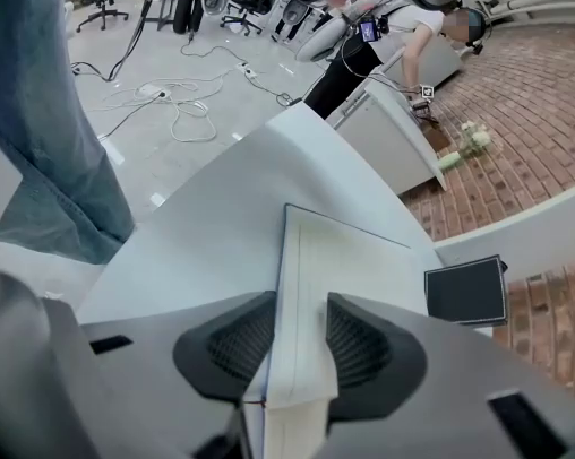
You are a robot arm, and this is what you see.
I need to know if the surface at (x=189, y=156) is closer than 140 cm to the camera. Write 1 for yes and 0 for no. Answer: 1
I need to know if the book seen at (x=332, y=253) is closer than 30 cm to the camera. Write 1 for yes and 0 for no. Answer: 1
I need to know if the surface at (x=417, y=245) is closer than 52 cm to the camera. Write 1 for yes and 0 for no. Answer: 1
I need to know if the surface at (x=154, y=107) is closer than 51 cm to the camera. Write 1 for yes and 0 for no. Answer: 0
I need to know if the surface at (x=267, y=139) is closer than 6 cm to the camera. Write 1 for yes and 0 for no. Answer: 0
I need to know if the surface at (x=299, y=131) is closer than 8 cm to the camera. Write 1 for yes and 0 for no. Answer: 0
